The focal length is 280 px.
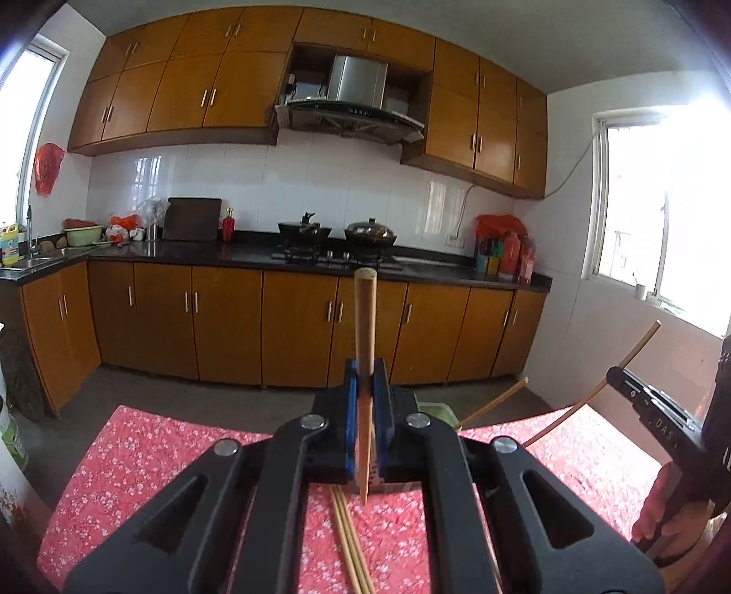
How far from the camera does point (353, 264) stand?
146.3cm

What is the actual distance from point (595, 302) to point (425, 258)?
1.263m

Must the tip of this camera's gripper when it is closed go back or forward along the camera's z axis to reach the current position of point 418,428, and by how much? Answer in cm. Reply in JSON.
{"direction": "back", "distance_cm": 6.2}

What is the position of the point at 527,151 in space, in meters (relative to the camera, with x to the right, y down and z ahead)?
(1.207, -1.084, 1.610)

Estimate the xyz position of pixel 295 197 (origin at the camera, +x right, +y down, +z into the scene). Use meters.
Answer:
(-0.449, -0.654, 1.707)

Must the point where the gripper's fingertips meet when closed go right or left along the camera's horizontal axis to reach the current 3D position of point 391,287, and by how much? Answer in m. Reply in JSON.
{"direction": "right", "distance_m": 0.141}

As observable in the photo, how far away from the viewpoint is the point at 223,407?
4.092 feet

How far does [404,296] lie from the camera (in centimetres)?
147.6

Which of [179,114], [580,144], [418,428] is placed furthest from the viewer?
[580,144]

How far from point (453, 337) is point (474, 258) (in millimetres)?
789

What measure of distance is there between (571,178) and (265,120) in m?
2.029

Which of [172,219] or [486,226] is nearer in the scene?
[172,219]

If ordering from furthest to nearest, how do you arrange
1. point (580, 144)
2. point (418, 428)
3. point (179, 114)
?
1. point (580, 144)
2. point (179, 114)
3. point (418, 428)

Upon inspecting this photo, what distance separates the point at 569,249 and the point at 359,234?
1450 millimetres

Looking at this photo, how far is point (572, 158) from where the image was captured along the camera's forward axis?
1.423 metres

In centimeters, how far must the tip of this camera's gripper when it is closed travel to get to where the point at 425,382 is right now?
168.6

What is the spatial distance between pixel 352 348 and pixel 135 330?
124.7cm

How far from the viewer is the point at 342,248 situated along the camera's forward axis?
5.454 feet

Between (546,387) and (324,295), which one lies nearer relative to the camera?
(324,295)

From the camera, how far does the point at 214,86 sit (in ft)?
3.480

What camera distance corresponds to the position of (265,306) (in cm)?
131.4

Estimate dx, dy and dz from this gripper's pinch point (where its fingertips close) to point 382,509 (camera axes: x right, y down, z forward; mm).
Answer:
(26, 270, 190)

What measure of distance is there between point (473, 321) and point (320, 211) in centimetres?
119.8

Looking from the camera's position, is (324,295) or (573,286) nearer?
(324,295)

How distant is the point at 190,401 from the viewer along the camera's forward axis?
1.208 metres

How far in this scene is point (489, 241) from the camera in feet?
6.492

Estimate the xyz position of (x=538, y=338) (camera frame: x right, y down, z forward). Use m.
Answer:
(1.300, 0.299, 1.791)
